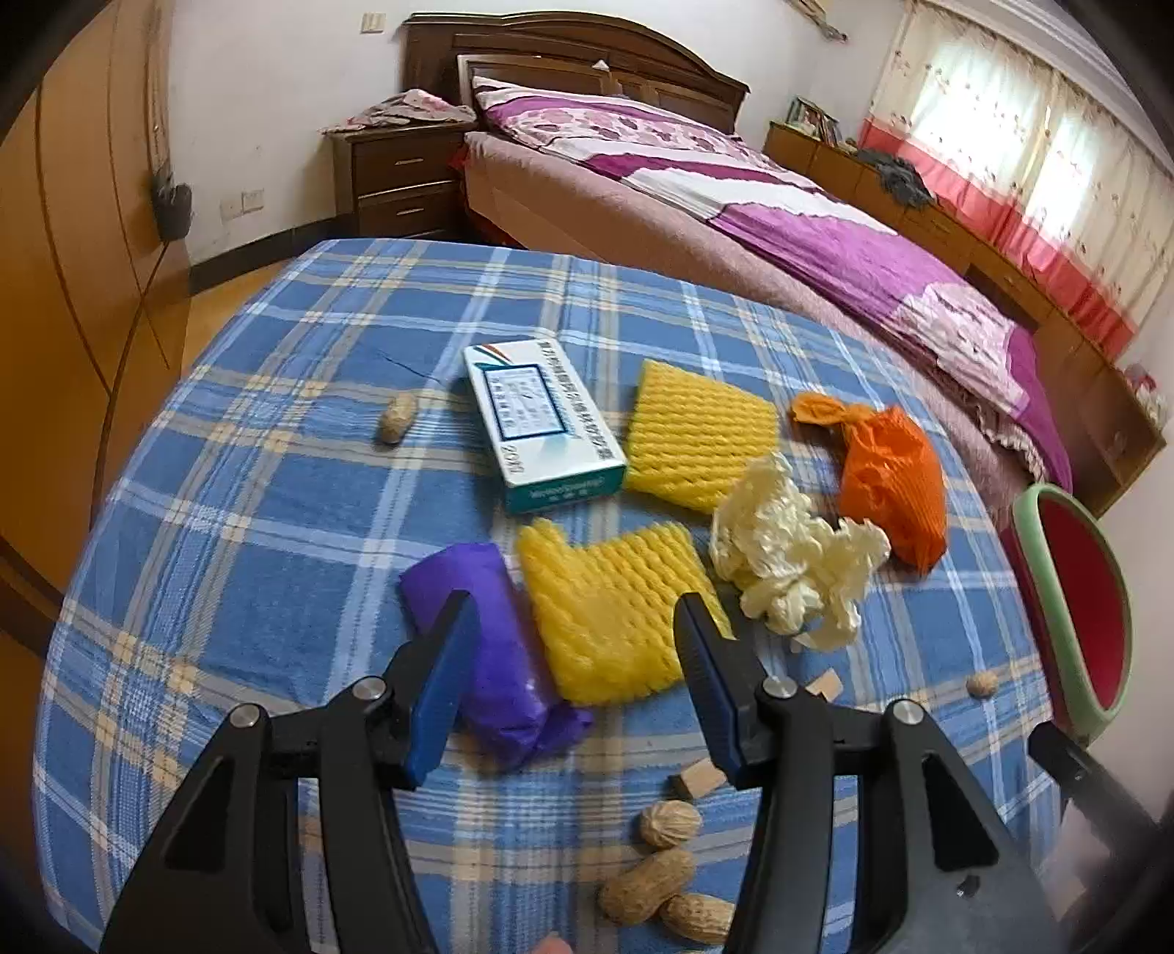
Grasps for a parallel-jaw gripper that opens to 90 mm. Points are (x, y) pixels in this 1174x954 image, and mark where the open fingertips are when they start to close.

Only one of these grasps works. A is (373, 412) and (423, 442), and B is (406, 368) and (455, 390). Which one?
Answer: A

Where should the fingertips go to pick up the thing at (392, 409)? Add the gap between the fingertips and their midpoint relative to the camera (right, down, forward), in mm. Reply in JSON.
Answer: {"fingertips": [[374, 409], [429, 440]], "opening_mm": 35, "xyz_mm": [-81, -27, 190]}

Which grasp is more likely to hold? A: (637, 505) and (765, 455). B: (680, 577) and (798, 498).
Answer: B

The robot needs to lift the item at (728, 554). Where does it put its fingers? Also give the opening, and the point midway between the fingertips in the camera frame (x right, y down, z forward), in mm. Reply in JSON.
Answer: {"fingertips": [[711, 484], [856, 651]], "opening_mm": 89, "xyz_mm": [77, 31, 157]}

